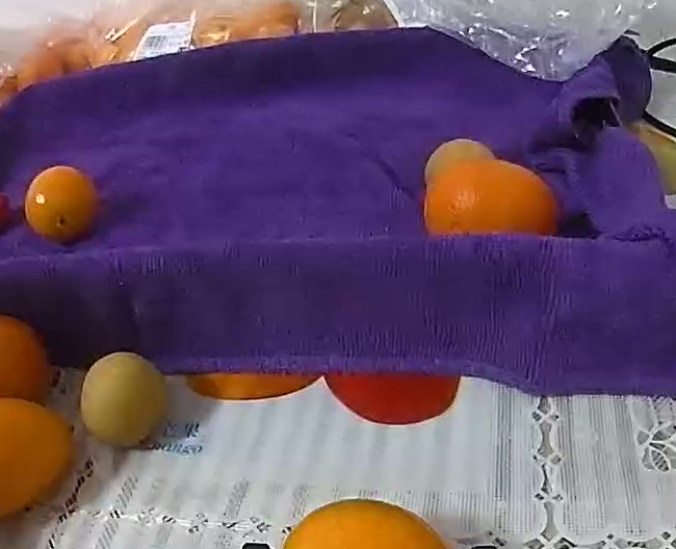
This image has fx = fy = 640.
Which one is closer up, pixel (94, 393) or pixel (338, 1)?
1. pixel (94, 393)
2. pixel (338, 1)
1.
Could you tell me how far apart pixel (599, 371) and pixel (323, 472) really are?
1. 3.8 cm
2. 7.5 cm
2.
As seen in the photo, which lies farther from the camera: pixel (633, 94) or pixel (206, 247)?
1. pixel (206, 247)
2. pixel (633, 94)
2.
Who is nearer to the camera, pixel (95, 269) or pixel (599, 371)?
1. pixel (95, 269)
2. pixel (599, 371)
2.
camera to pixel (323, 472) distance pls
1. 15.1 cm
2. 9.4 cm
1.
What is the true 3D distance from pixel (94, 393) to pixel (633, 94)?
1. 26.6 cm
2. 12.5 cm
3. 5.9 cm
1.
